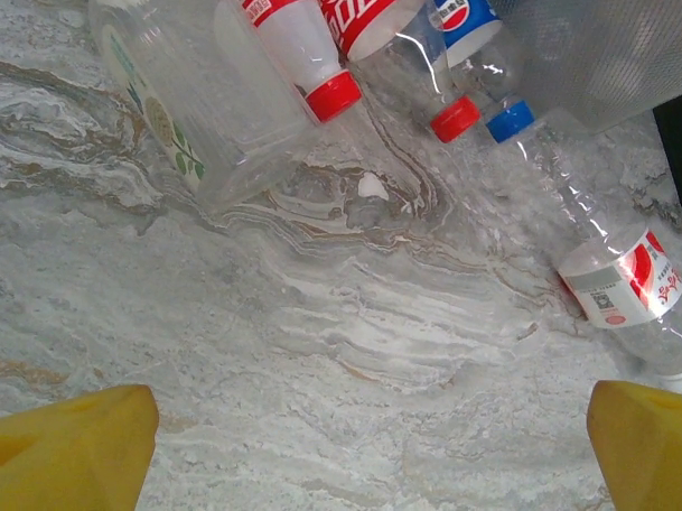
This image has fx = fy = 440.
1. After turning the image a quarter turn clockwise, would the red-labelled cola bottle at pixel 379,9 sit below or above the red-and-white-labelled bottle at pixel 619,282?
above
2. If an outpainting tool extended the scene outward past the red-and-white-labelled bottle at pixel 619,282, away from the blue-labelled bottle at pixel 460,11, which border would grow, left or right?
right
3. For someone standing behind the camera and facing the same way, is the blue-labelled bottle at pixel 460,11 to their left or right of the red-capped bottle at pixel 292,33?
right
